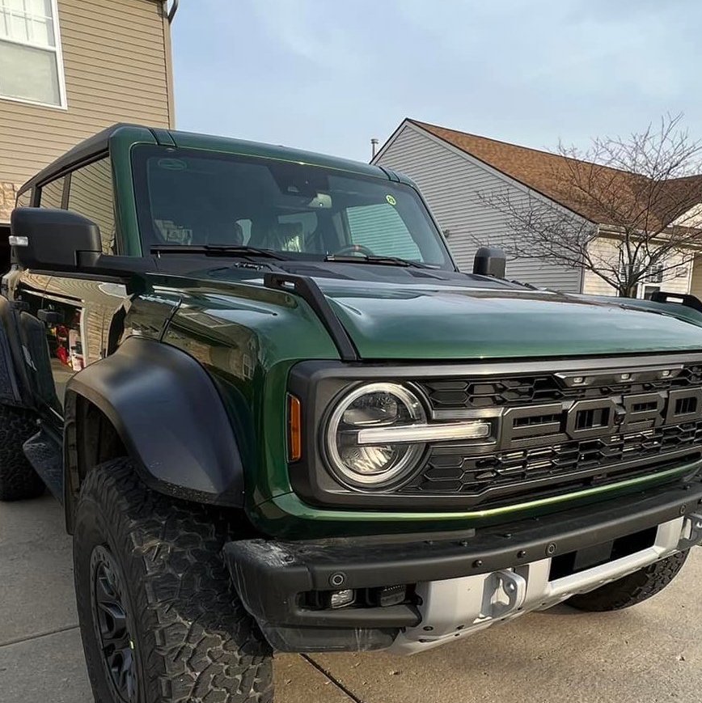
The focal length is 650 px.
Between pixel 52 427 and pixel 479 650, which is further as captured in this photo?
pixel 52 427

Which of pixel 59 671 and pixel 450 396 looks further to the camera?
pixel 59 671

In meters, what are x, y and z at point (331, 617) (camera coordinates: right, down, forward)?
(-0.04, 0.58, 1.40)

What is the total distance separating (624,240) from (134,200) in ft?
46.4

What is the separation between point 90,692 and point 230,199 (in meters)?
1.89

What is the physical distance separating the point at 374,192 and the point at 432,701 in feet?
7.38

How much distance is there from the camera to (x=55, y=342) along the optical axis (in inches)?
115

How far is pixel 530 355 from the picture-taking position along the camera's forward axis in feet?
5.13

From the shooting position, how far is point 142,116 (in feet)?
37.9

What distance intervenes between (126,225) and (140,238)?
0.26ft

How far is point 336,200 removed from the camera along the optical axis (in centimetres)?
304

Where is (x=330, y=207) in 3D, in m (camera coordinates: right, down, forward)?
(-0.09, -0.65, 3.00)

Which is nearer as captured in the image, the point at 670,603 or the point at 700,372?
the point at 700,372

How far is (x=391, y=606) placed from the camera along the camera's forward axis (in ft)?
4.80

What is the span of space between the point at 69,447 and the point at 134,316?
49cm

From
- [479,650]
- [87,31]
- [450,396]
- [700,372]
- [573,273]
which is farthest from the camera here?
[573,273]

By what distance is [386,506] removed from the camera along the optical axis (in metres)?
1.43

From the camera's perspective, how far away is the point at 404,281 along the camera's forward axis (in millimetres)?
2335

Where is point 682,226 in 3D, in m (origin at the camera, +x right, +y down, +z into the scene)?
(7.59, -2.85, 14.95)

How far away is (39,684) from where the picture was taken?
2.21m

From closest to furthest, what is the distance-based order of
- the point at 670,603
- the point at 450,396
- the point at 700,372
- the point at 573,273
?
1. the point at 450,396
2. the point at 700,372
3. the point at 670,603
4. the point at 573,273

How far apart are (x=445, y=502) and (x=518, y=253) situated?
16.1 metres

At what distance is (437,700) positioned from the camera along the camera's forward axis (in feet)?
7.06
